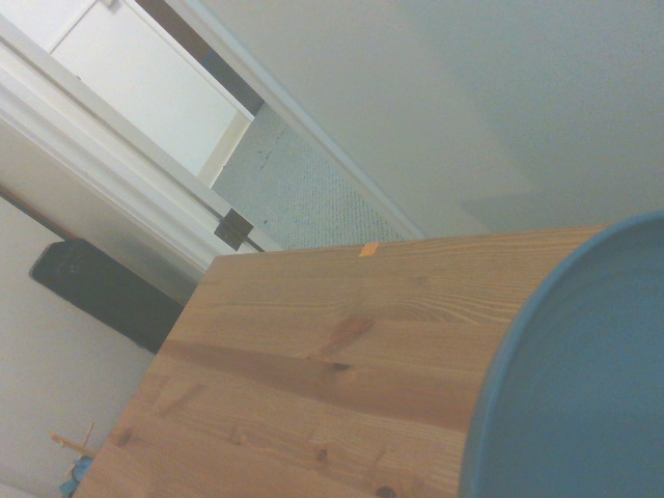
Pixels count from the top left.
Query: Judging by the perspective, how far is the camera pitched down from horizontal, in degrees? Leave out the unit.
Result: 29
